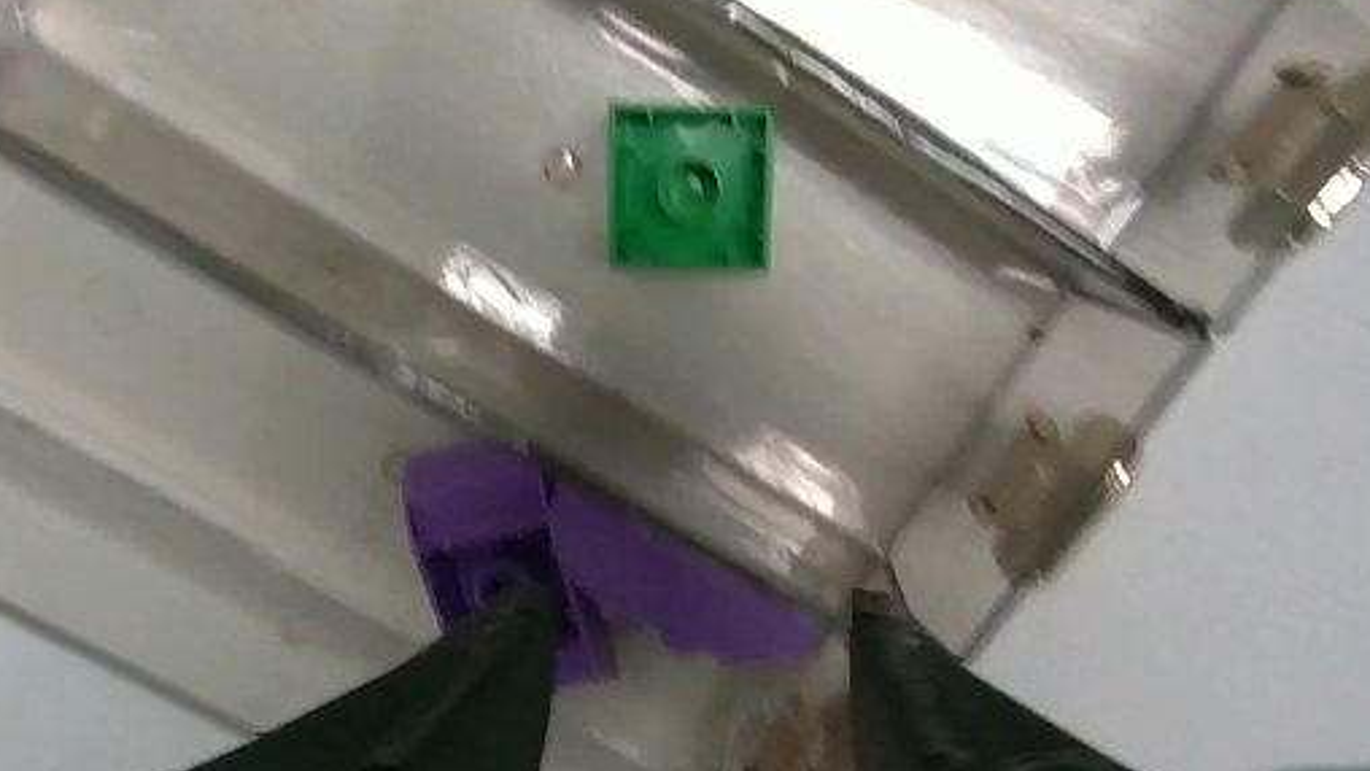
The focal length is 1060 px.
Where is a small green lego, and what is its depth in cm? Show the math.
Location: (691, 165)
Opposite edges: (691, 106), (691, 270)
Span in the image = 270 - 106 = 164 px
Real span ~ 3.1 cm
Distance = focal length * real span / span in the image = 1060 * 3.1 / 164 = 20.0 cm
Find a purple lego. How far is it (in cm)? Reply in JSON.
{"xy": [494, 524], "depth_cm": 22.5}
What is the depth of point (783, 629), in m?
0.225
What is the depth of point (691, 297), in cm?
23.7
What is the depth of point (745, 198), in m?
0.212
